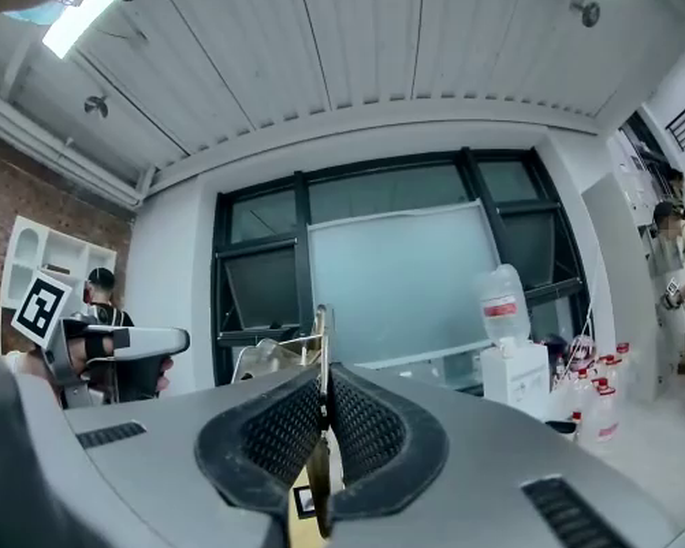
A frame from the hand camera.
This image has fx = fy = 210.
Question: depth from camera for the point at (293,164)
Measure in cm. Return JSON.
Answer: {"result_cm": 174}

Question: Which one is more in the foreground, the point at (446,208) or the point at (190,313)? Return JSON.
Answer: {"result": "point at (190,313)"}

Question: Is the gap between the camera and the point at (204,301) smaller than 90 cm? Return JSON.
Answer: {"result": false}

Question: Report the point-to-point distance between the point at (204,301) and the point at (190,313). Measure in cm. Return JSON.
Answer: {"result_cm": 19}

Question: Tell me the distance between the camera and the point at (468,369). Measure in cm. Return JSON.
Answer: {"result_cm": 171}

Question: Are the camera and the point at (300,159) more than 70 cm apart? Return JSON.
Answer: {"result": true}

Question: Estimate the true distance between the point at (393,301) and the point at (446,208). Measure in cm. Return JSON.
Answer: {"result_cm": 97}

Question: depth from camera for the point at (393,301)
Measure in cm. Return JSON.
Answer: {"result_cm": 163}

